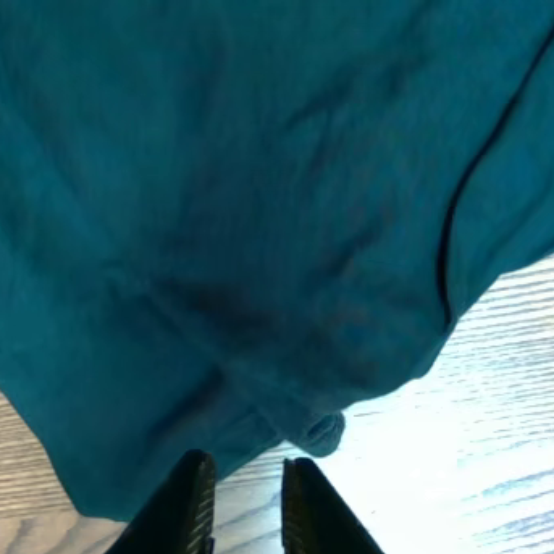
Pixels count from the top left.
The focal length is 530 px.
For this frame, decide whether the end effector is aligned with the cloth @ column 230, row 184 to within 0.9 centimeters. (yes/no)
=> no
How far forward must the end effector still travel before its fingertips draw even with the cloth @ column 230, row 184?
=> 13.5 centimeters.
